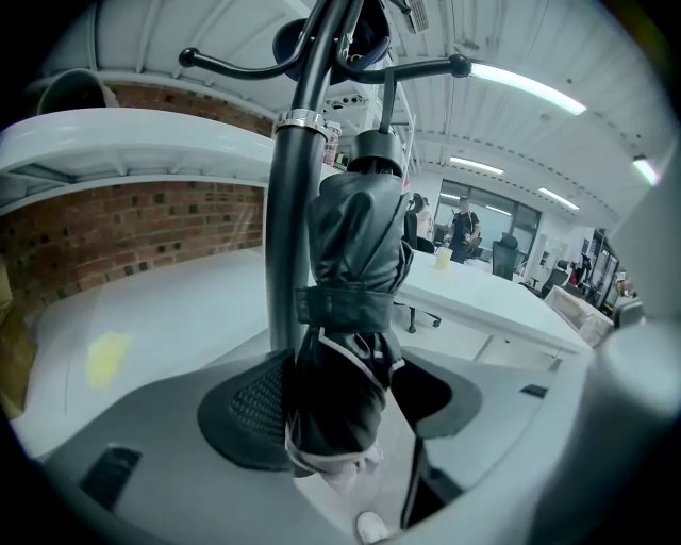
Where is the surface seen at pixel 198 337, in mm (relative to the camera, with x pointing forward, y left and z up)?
(289, 342, -157)

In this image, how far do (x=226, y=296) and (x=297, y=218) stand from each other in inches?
19.27

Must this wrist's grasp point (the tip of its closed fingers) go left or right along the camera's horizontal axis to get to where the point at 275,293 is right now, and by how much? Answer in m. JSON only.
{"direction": "left", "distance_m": 0.081}

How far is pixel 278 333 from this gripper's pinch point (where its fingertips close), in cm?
11.5

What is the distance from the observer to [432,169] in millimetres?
3826

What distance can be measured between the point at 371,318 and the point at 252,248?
1.046 meters

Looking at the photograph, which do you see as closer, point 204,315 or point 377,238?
point 377,238

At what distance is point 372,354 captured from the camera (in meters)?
0.087

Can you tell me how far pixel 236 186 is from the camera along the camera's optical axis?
0.759m

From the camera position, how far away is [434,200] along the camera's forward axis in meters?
4.050

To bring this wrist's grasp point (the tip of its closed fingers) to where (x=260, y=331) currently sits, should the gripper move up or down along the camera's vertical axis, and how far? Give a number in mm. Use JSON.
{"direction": "down", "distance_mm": 112}

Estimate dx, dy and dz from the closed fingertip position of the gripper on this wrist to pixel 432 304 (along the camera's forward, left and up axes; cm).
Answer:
(25.2, -21.2, -2.8)

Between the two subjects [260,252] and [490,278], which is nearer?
[490,278]

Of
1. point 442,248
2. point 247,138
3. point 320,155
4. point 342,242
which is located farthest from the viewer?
point 442,248

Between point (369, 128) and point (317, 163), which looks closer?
point (317, 163)

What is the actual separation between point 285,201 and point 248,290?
0.502m

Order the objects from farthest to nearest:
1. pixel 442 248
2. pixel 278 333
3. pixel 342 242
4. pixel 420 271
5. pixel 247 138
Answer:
1. pixel 442 248
2. pixel 420 271
3. pixel 247 138
4. pixel 278 333
5. pixel 342 242

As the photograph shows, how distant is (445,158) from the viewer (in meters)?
3.232

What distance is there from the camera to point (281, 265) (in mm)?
152

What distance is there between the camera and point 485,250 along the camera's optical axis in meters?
3.543

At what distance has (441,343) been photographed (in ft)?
4.110

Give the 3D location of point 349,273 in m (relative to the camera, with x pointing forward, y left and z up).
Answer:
(0.090, -0.004, -0.001)

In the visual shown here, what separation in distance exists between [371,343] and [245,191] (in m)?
1.076

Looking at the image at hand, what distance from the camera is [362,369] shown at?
0.082 metres

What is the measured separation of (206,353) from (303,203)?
1.262 ft

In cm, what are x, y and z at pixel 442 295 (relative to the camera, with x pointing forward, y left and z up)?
(34.7, -23.6, -5.6)

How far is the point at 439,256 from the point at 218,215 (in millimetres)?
1107
